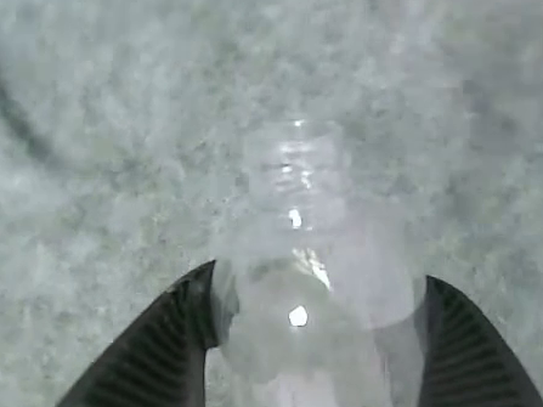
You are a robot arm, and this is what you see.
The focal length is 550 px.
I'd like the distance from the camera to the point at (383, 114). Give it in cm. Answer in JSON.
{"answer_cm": 13.9}
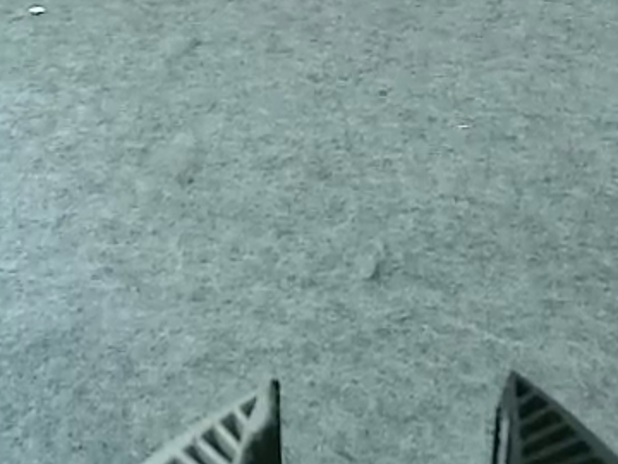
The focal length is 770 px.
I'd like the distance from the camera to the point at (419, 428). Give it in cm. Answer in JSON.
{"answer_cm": 26.6}
